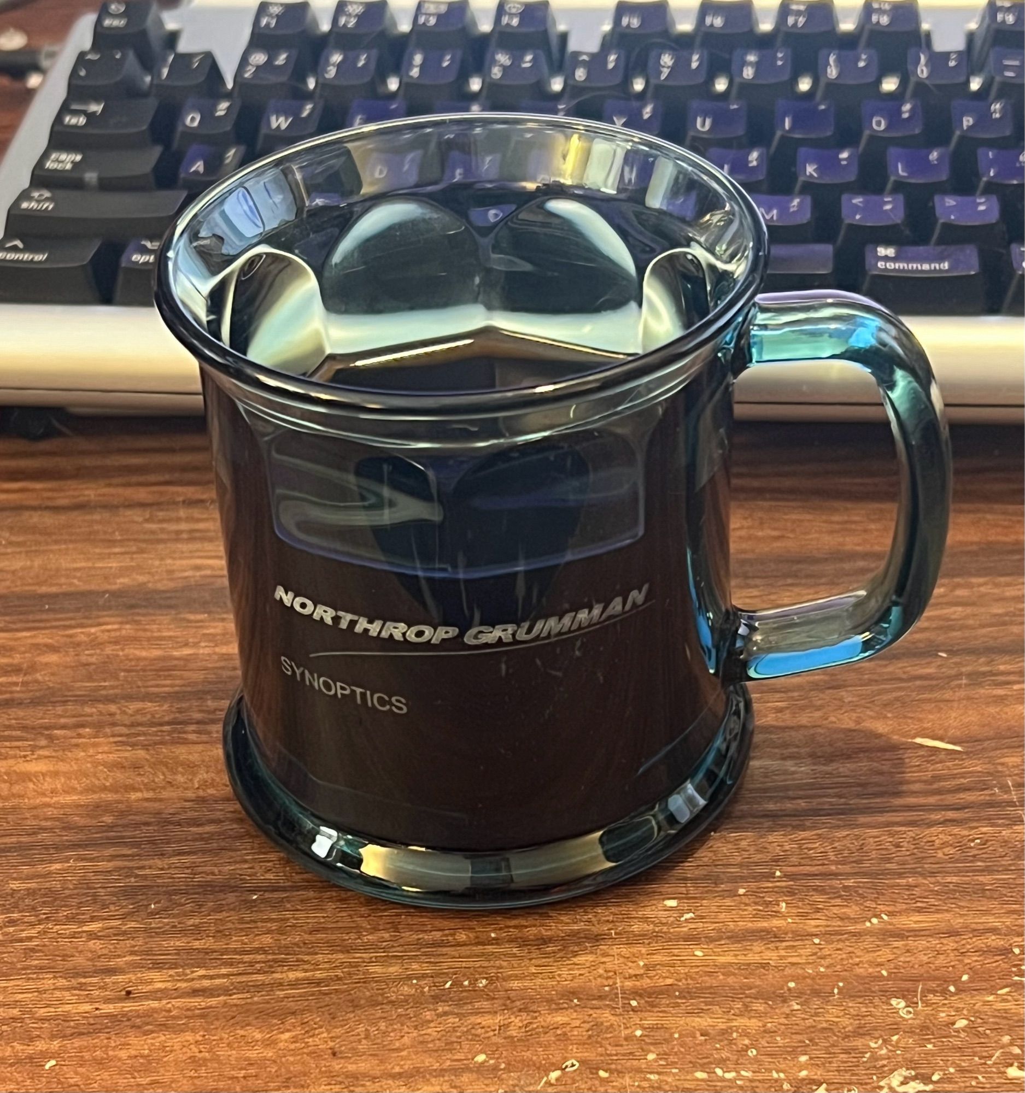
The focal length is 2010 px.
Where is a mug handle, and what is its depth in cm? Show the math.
Pixel: (917, 500)
Opposite edges: (851, 661), (861, 297)
Size in the image = sqrt((861 - 851)**2 + (661 - 297)**2) = 364 px
Physical size ~ 6.0 cm
Depth = focal length * physical size / size in the image = 2010 * 6.0 / 364 = 33.1 cm
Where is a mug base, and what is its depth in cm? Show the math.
Pixel: (499, 864)
Opposite edges: (272, 838), (722, 808)
Size in the image = sqrt((722 - 272)**2 + (838 - 808)**2) = 451 px
Physical size ~ 7.7 cm
Depth = focal length * physical size / size in the image = 2010 * 7.7 / 451 = 34.3 cm
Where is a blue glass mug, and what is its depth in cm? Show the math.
Pixel: (506, 497)
Opposite edges: (484, 120), (533, 901)
Size in the image = sqrt((533 - 484)**2 + (901 - 120)**2) = 783 px
Physical size ~ 13.0 cm
Depth = focal length * physical size / size in the image = 2010 * 13.0 / 783 = 33.4 cm
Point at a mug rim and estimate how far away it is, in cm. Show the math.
Pixel: (460, 399)
Opposite edges: (163, 316), (766, 259)
Size in the image = sqrt((766 - 163)**2 + (316 - 259)**2) = 606 px
Physical size ~ 9.0 cm
Depth = focal length * physical size / size in the image = 2010 * 9.0 / 606 = 29.9 cm
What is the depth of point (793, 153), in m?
0.463
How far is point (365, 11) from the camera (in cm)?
50.3
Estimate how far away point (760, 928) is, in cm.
33.7
